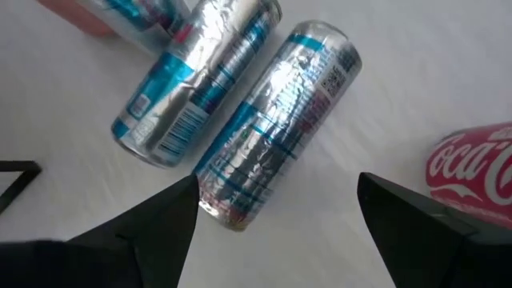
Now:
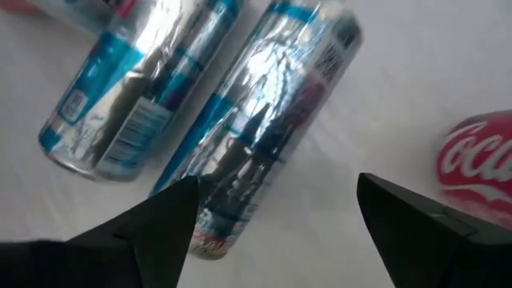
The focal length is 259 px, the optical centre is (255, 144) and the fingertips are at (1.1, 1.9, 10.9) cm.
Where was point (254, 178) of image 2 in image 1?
[271, 167]
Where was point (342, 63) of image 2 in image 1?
[344, 82]
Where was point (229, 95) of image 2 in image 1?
[254, 103]
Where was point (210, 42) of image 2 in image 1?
[242, 62]
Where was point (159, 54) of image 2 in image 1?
[204, 70]
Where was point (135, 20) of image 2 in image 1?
[187, 45]
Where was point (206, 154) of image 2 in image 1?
[235, 146]
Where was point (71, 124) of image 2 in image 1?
[137, 119]
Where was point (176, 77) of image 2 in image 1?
[214, 87]
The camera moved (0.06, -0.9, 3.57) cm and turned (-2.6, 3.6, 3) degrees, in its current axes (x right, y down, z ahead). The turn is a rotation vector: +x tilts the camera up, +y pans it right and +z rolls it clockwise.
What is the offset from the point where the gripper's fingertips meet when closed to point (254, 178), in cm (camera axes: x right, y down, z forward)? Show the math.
Same point in image 1: (271, 167)
Lens distortion: small
Corrected for the turn = (271, 167) rotated by (2.6, -3.6, -3) degrees = (256, 155)
Shift in y = 155 - 178 = -23 px
Pixels from centre = 155 - 144 = 11 px
Depth = (focal length * move down - pixels from centre * move ahead) / shift = (259 * (-0.9) - 11 * 3.57) / (-23) = (-233.1 - 39.27) / (-23) = -272.37 / (-23) = 11.8 cm
Right of the camera = (x - centre x) * depth / focal length = (254 - 255) * 11.8 / 259 = 0.0 cm
Down from the camera = (y - centre y) * depth / focal length = (178 - 144) * 11.8 / 259 = 1.5 cm
Offset = (right, down, depth) - fingertips = (0.0, 1.5, 11.8) - (1.1, 1.9, 10.9) = (-1.1, -0.4, 0.9) cm
Is that point where the fingertips would close? maybe
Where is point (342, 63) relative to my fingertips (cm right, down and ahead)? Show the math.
Same point in image 1: (344, 82)
Lens distortion: small
Corrected for the turn = (344, 82) rotated by (2.6, -3.6, -3) degrees = (324, 67)
Shift in x = 324 - 342 = -18 px
Pixels from centre = 324 - 255 = 69 px
Depth = (focal length * move right - pixels from centre * move ahead) / shift = (259 * 0.06 - 69 * 3.57) / (-18) = (15.54 - 246.33) / (-18) = -230.79 / (-18) = 12.8 cm
Right of the camera = (x - centre x) * depth / focal length = (342 - 255) * 12.8 / 259 = 4.3 cm
Down from the camera = (y - centre y) * depth / focal length = (63 - 144) * 12.8 / 259 = -4.0 cm
Offset = (right, down, depth) - fingertips = (4.3, -4.0, 12.8) - (1.1, 1.9, 10.9) = (3.2, -5.9, 1.9) cm
Is that point where the fingertips would close? no
